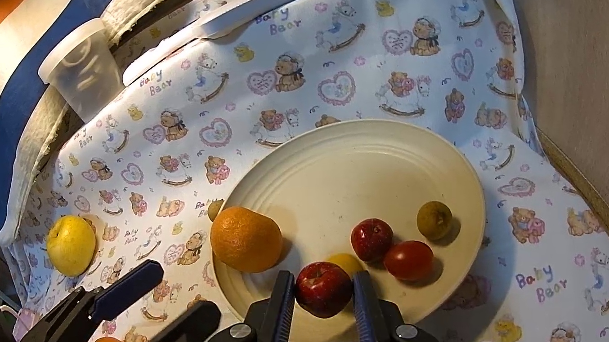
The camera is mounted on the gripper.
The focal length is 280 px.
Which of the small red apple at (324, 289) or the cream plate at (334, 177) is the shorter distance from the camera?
The small red apple is closer to the camera.

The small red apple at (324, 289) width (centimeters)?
Maybe 2.5 cm.

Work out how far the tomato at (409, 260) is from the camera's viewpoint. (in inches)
Estimated at 5.8 in.

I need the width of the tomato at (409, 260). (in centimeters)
It's about 2.9 cm across.

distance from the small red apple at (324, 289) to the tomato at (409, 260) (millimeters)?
About 59 mm apart.

